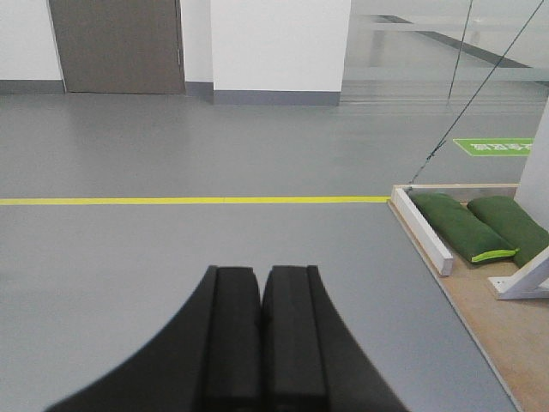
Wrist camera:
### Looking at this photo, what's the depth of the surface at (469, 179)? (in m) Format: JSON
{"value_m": 2.17}

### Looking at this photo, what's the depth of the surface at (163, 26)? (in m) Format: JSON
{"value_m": 3.09}

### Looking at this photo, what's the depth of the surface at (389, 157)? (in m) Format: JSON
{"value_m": 2.35}

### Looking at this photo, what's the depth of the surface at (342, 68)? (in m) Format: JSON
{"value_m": 3.05}

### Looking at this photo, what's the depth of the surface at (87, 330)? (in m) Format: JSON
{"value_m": 1.24}

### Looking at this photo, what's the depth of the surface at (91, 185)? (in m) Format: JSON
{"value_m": 2.00}

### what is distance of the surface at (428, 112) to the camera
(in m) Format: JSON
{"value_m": 3.02}

